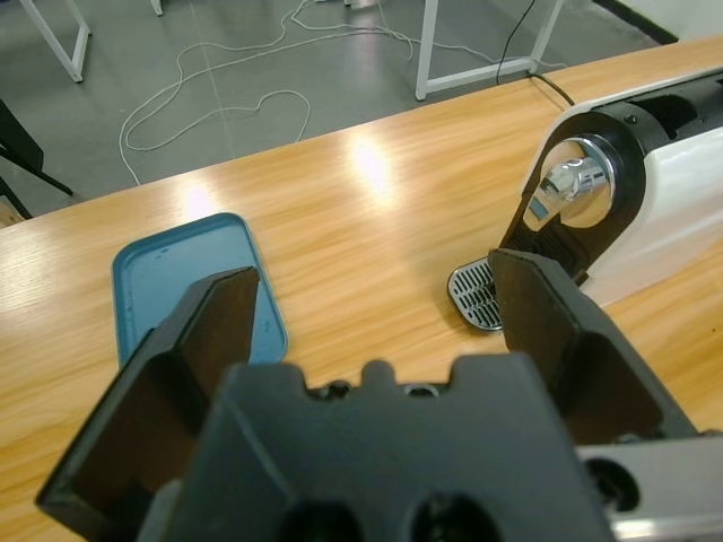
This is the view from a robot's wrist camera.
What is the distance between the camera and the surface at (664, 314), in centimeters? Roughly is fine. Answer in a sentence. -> Relative to the camera, the surface at (664, 314) sits at a depth of 37 cm.
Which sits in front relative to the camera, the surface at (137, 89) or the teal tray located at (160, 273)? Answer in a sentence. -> Of the surface at (137, 89) and the teal tray located at (160, 273), the one in front from the camera's view is the teal tray located at (160, 273).
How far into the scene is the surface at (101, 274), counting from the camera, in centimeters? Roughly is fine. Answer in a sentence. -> The estimated depth of the surface at (101, 274) from the camera is 42 cm.
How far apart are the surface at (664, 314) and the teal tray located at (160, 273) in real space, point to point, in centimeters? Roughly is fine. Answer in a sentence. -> The straight-line distance between the surface at (664, 314) and the teal tray located at (160, 273) is 60 cm.
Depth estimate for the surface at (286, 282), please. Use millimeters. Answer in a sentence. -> The surface at (286, 282) sits 409 mm from the camera.
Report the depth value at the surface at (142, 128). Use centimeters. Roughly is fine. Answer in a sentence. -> The camera is separated from the surface at (142, 128) by 173 cm.
